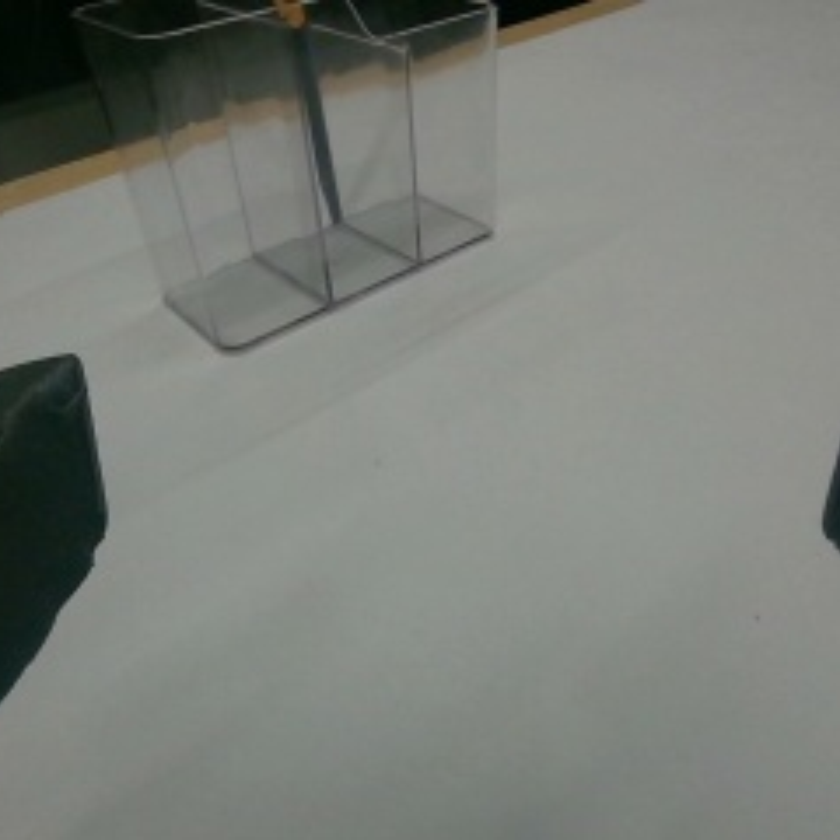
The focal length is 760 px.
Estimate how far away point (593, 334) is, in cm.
25.6
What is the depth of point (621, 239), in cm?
30.6
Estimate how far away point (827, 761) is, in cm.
14.1
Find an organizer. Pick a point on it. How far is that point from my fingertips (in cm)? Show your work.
Where the fingertips would meet: pixel (443, 387), depth ≈ 10.8 cm
Organizer: pixel (302, 113), depth ≈ 23.0 cm
Forward = object depth − fingertip depth = 23.0 − 10.8 = 12.2 cm
Right of the fingertips ≈ -3.7 cm
Down from the fingertips ≈ -8.9 cm
Distance = √(forward² + right² + down²) = √(12.2² + (-3.7)² + (-8.9)²) = 15.5 cm
